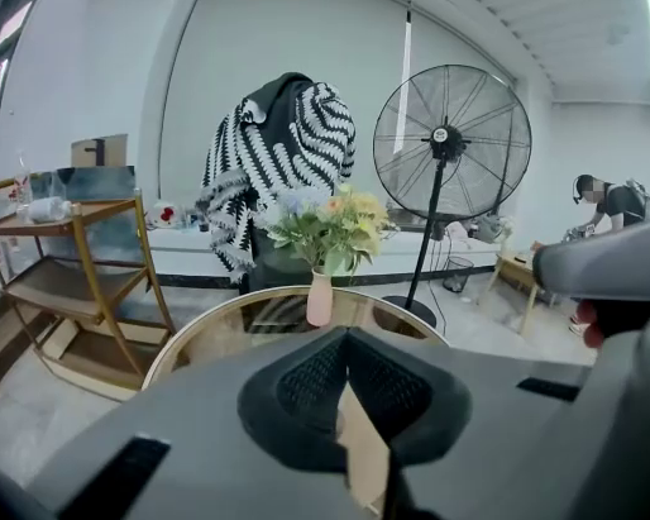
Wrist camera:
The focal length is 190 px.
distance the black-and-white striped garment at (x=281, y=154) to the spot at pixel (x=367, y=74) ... 1111 millimetres.
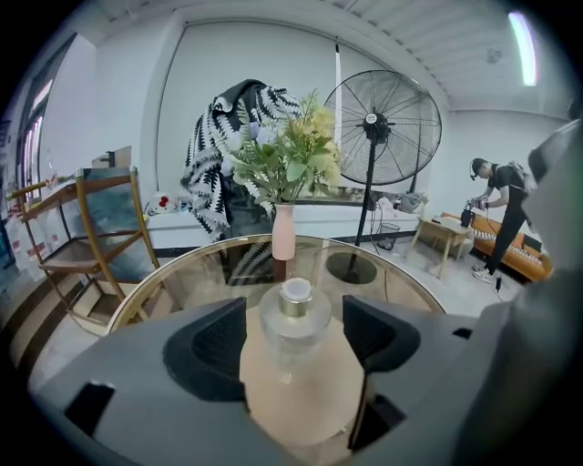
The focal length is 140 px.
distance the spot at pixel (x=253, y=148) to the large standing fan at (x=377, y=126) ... 820 millimetres.
